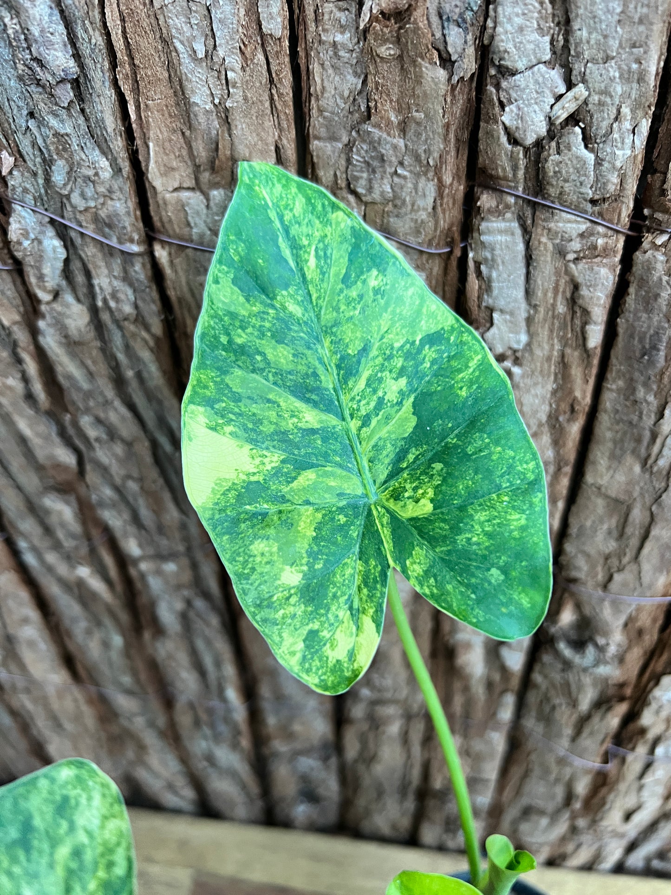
Out of the spot at (648, 16) and the spot at (3, 190), the one further from the camera is the spot at (3, 190).
In this image, the depth of the alocasia plant seen at (354, 447) is roughly 262 millimeters.
The depth of the spot at (277, 534) is 260 millimeters.
The estimated depth of the leaf midrib seen at (328, 364) from the camera is 255 millimeters.
The Euclidean distance from the spot at (3, 190) to the alocasia plant seen at (354, 447) measures 148 millimeters.
